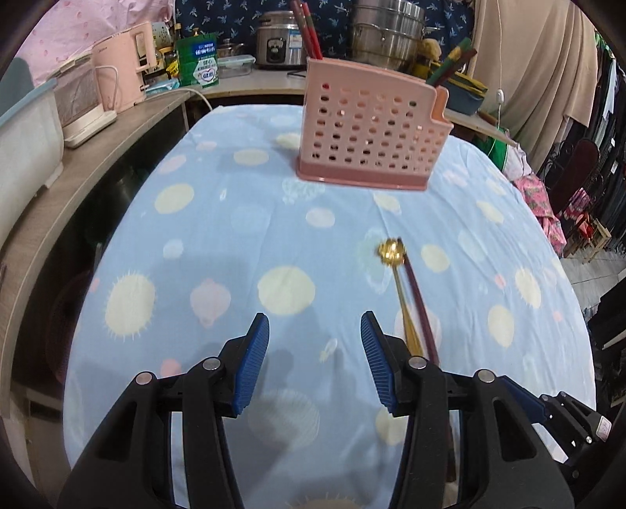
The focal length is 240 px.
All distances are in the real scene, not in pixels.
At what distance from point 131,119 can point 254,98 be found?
1.084ft

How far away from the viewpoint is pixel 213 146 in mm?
319

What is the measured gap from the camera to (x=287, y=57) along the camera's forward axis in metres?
0.653

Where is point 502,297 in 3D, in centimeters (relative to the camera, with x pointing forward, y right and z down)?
(20.6, 21.1, 4.8)

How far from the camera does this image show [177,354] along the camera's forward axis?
15.0 centimetres

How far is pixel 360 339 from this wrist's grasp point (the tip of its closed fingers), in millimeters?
64

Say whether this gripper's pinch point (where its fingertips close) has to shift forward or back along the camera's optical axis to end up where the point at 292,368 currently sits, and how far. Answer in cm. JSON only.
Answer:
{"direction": "forward", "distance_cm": 2.6}

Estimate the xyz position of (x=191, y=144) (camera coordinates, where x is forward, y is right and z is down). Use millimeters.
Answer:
(322, -195, -175)

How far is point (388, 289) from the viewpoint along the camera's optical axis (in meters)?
0.204

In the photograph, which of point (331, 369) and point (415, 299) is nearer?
point (331, 369)

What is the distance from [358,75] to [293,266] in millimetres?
194

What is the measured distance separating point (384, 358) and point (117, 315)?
0.709 ft

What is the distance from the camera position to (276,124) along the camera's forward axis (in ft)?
1.262

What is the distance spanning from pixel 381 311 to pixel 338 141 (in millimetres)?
183

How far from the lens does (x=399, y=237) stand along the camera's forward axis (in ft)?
0.782

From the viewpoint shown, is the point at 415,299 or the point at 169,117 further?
the point at 169,117

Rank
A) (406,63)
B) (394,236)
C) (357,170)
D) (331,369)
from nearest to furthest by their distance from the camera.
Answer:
(331,369)
(394,236)
(357,170)
(406,63)

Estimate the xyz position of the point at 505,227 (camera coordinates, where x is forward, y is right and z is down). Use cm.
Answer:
(28.1, 29.4, -4.1)

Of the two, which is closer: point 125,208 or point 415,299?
point 415,299

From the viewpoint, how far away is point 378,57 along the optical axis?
1.954 feet

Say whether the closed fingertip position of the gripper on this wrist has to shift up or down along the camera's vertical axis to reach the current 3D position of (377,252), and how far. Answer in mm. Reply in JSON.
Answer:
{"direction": "up", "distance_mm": 36}

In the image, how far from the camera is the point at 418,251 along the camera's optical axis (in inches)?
9.15

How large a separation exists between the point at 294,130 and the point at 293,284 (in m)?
0.291

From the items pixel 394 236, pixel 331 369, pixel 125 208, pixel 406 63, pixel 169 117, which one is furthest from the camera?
pixel 406 63

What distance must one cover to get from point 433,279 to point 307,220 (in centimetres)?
14.0

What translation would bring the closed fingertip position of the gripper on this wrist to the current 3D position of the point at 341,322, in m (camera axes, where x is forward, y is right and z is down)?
(0.052, 0.022, 0.019)

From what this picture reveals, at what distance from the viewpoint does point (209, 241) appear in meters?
0.215
